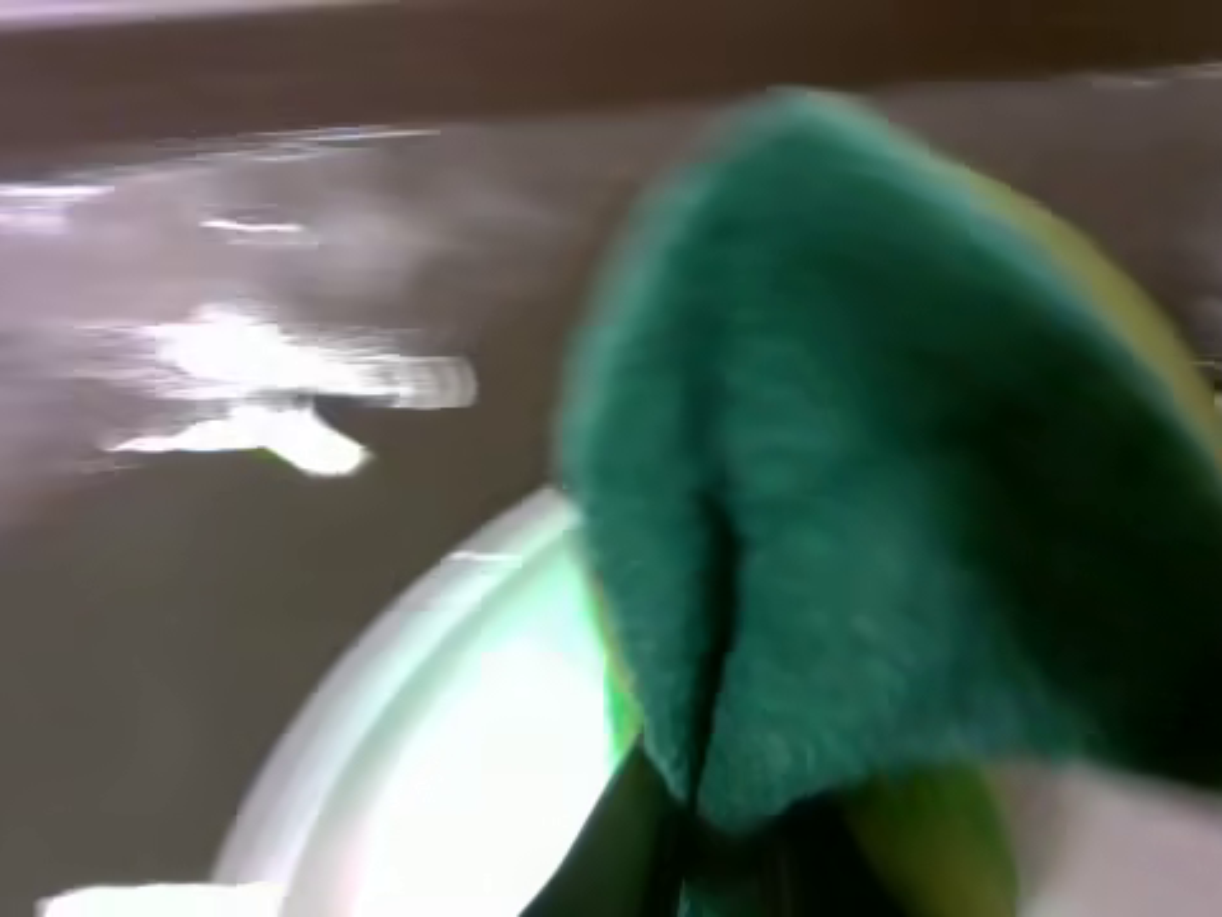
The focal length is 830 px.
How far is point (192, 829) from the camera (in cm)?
11.2
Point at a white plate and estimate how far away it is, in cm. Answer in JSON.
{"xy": [439, 767], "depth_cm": 10.8}
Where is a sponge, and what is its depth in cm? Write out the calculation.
Pixel: (943, 559)
Edge pixels: (810, 94), (1006, 756)
Apparent size = √((1006 − 810)² + (756 − 94)²) = 690 px
Physical size ≈ 8.8 cm
Distance from the camera = focal length × physical size / apparent size = 830 × 8.8 / 690 = 10.6 cm
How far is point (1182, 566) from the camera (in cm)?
10.9
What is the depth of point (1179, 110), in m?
0.106
